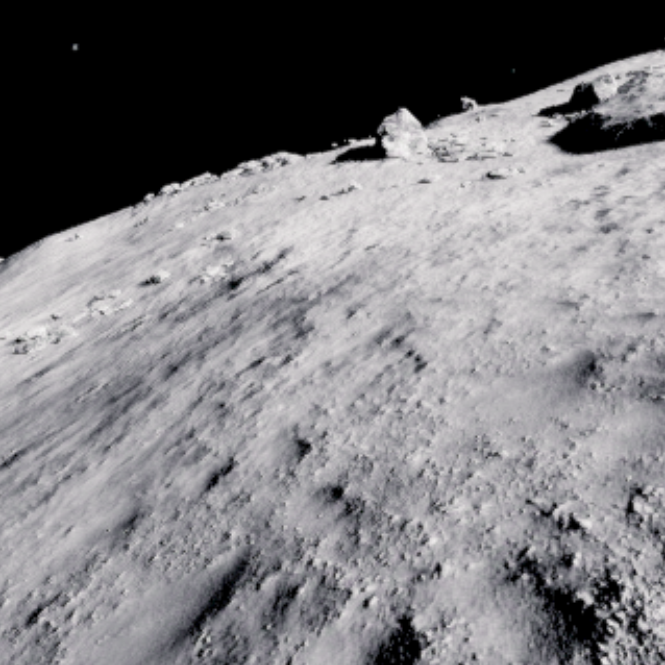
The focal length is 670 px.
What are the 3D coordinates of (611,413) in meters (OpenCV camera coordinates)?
(2.31, 0.62, 6.15)

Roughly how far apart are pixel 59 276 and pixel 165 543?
1384 inches

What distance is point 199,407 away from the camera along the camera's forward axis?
1068 centimetres

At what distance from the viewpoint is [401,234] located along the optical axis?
22.4 metres

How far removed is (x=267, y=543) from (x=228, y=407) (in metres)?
4.06

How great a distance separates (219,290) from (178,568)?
56.7 feet

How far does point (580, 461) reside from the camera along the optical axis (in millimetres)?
5606

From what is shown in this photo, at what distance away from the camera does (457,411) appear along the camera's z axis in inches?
290

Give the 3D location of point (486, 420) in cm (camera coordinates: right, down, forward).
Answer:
(144, 79, 692)

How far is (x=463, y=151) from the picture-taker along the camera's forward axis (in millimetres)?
39732

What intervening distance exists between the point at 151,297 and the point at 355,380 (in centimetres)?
1859

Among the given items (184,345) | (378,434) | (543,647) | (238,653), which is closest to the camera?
(543,647)

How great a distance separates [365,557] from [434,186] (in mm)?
29518

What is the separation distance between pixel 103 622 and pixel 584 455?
4.30 m

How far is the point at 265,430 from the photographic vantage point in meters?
8.74

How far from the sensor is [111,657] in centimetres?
560

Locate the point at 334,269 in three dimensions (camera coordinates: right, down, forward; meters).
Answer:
(-0.02, -1.82, 18.80)

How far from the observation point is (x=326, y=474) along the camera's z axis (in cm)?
707

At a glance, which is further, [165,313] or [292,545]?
[165,313]

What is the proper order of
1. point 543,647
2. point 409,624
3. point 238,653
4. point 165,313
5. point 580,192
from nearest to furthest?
point 543,647
point 409,624
point 238,653
point 580,192
point 165,313

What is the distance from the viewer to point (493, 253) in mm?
14558

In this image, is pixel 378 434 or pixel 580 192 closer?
pixel 378 434

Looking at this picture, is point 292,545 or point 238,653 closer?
point 238,653
